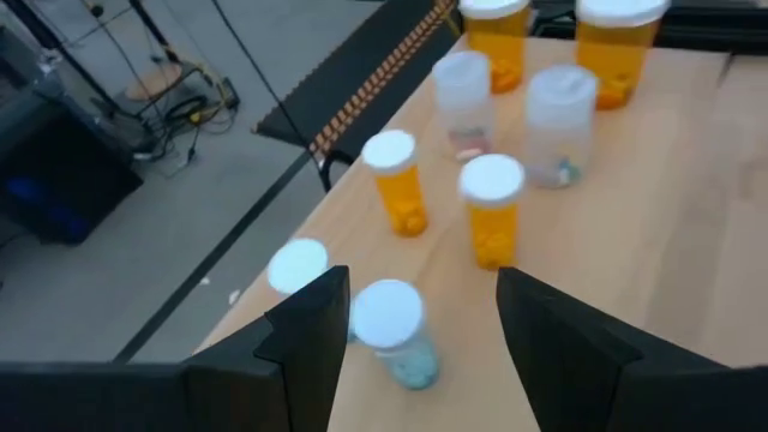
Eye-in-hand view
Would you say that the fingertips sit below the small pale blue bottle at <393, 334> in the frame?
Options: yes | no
no
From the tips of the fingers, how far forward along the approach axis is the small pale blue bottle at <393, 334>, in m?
0.015 m
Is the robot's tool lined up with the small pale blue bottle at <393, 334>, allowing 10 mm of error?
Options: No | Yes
No
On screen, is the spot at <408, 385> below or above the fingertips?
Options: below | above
below
